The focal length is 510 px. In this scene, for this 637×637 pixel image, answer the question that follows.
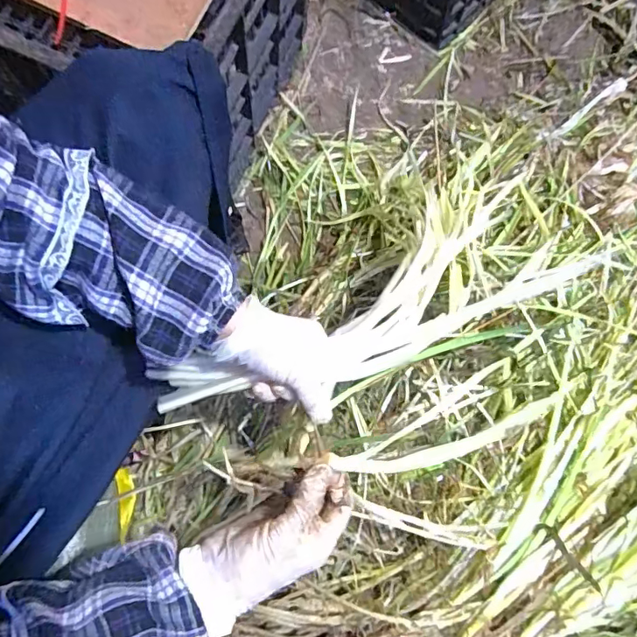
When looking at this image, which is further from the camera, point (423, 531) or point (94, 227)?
point (423, 531)

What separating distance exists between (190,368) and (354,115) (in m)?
0.538

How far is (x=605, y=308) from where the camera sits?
2.022 feet

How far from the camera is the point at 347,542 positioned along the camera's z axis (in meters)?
0.537

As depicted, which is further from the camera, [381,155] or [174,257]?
[381,155]

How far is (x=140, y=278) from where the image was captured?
0.335 m

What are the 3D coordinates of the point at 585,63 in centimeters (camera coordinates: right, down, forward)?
(43.1, -41.1, 81.9)

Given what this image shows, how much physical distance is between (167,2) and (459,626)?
26.58 inches

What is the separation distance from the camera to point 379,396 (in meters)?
0.574

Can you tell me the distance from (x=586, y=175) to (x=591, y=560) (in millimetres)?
446

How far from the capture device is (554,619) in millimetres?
499

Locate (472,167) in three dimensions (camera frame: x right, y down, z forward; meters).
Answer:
(0.226, -0.221, 0.743)

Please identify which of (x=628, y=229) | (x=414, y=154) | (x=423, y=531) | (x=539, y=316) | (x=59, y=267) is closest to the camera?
(x=59, y=267)

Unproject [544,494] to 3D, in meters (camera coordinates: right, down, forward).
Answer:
(0.230, 0.179, 0.517)

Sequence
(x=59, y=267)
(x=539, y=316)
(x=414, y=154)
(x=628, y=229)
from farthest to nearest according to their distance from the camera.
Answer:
1. (x=414, y=154)
2. (x=628, y=229)
3. (x=539, y=316)
4. (x=59, y=267)

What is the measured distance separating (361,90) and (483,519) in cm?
64.8

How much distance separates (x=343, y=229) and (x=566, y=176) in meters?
0.299

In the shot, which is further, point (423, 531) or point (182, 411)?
point (182, 411)

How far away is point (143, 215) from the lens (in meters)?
0.349

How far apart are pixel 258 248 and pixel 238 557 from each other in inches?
19.71

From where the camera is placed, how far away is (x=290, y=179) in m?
0.771

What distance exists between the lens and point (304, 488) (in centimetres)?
36.6

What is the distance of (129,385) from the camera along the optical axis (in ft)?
1.474
